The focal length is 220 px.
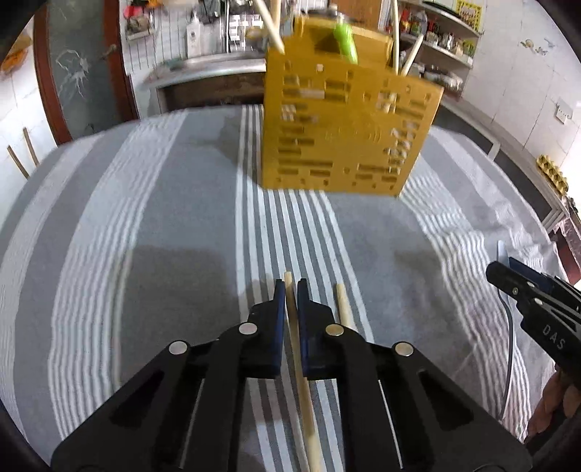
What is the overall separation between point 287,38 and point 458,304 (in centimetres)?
28.9

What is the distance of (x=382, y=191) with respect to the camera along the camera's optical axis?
0.722 ft

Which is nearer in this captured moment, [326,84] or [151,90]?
[326,84]

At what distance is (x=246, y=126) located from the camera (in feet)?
0.914

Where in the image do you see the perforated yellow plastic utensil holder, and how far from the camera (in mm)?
(345, 134), 169 mm

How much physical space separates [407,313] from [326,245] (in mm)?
84

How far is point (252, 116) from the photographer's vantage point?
0.298 m

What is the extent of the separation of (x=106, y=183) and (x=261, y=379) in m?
0.260

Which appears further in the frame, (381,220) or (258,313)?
(381,220)

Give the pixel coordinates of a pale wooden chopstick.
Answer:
[301, 381]

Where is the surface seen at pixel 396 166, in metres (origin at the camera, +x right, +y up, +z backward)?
(0.104, 0.063, -0.196)

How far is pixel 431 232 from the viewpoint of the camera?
0.193 metres

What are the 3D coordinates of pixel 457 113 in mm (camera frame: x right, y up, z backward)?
(968, 679, -893)

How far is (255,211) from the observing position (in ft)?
0.628

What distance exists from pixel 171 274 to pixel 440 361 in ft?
0.692

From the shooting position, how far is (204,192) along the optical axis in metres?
0.199

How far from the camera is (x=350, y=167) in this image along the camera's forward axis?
0.645ft

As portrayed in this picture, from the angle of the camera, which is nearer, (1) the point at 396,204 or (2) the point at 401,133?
(2) the point at 401,133

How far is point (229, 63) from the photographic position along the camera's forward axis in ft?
2.028
